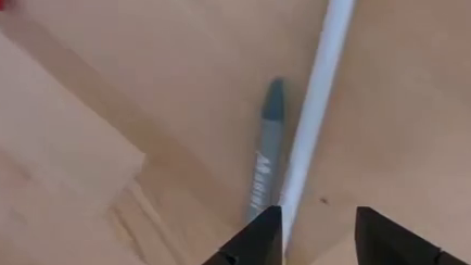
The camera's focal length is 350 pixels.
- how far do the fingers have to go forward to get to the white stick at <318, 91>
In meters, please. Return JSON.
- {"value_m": 0.024}
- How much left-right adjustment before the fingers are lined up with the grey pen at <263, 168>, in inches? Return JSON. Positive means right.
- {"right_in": -0.8}
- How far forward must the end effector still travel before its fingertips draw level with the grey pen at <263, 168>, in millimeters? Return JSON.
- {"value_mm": 29}
